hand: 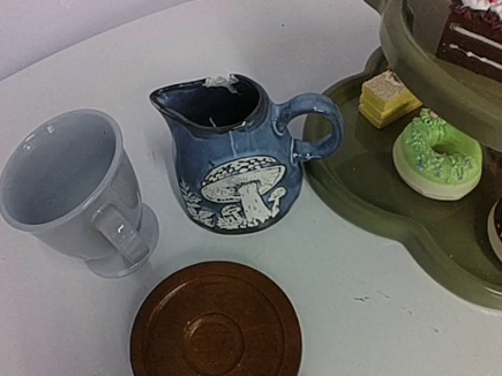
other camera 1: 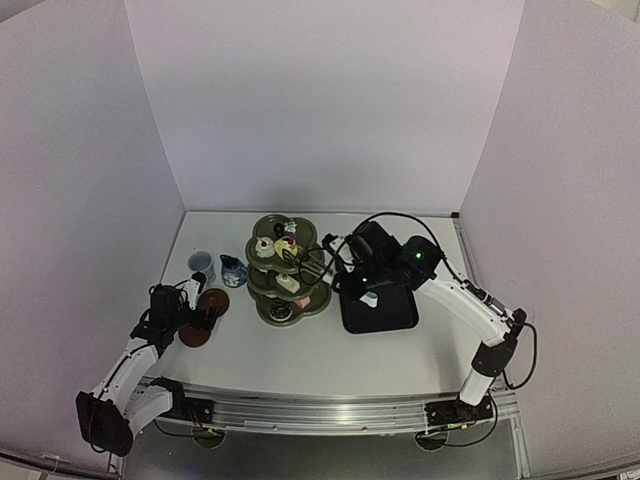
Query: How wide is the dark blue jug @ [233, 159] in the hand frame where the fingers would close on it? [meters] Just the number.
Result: 0.113
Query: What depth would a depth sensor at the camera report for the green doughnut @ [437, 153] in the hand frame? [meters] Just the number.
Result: 0.261
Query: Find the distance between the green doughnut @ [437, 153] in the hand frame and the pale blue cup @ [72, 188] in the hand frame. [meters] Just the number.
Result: 0.253
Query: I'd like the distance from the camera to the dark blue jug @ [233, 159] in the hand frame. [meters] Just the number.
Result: 0.225
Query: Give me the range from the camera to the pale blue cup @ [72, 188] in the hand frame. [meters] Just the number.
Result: 0.233
